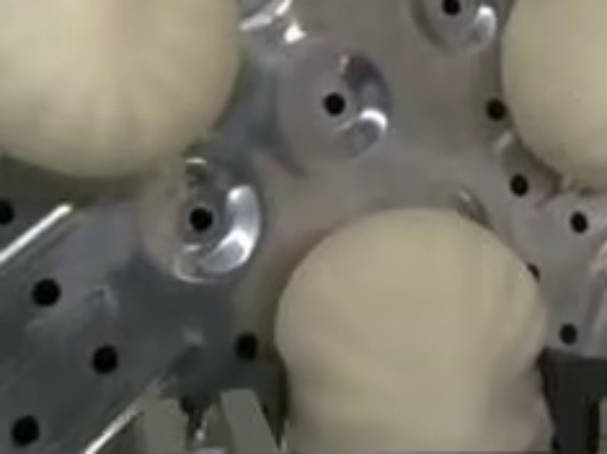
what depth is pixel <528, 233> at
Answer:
25.6 centimetres
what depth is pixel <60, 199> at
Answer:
22.6 centimetres
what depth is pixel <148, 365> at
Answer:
22.8 centimetres
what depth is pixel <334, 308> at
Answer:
23.3 centimetres
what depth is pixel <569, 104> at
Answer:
22.9 centimetres
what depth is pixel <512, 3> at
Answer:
26.0 centimetres
